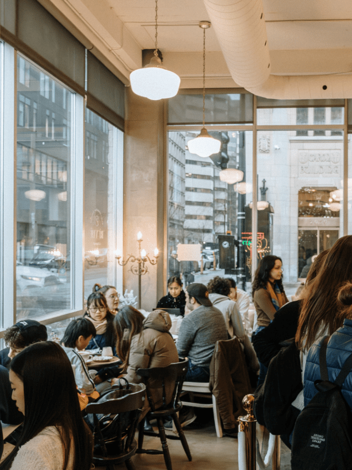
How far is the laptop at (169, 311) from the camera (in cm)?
663.3
